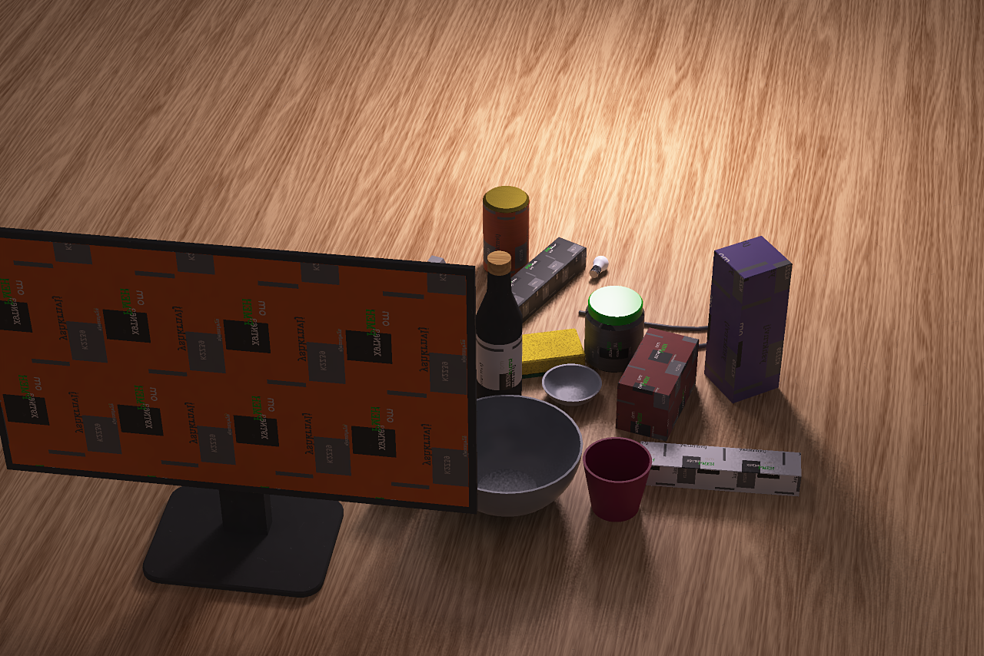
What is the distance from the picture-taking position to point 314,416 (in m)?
2.246

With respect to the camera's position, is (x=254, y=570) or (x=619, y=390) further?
(x=619, y=390)

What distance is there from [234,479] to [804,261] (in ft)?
3.173

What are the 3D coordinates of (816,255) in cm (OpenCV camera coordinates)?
(47.5, -10.6, 286.8)

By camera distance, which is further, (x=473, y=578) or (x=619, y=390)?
(x=619, y=390)

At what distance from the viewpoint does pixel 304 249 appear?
9.460 ft

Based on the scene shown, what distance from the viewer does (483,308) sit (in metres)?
2.504

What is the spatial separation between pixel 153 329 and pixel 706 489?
2.390ft

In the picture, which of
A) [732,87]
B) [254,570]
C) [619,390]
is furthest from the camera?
[732,87]

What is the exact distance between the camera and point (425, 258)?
2864mm

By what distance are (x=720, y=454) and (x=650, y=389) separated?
12.2 centimetres

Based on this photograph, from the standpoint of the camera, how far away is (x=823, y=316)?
108.32 inches

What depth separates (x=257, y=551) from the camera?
7.761 ft

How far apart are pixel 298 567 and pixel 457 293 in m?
0.444

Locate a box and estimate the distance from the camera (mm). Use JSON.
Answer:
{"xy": [747, 318], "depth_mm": 2518}

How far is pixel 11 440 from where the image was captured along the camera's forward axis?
2338mm

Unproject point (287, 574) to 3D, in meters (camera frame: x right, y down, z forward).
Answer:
(-0.243, 0.293, 2.334)

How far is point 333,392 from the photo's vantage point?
222.0 cm
